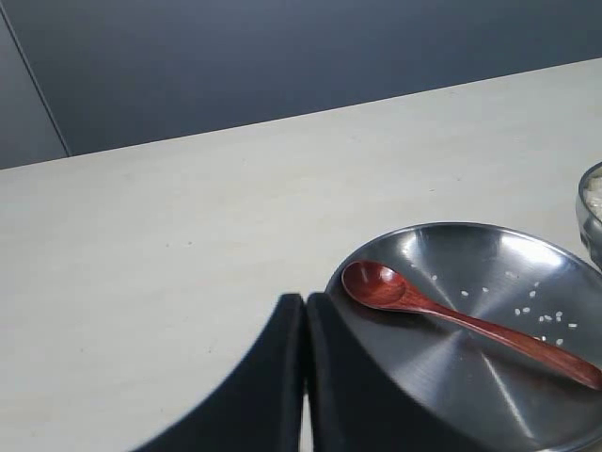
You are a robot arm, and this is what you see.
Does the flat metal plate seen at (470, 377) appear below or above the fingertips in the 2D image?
Below
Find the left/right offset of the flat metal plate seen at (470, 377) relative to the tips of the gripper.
Right: 0.106 metres
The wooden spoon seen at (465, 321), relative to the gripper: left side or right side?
Right
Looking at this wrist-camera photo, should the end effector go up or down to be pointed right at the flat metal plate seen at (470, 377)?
Down
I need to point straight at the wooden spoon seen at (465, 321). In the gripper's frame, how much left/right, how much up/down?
Right: 0.110 metres, down: 0.111 metres
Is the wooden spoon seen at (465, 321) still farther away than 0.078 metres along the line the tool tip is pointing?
Yes
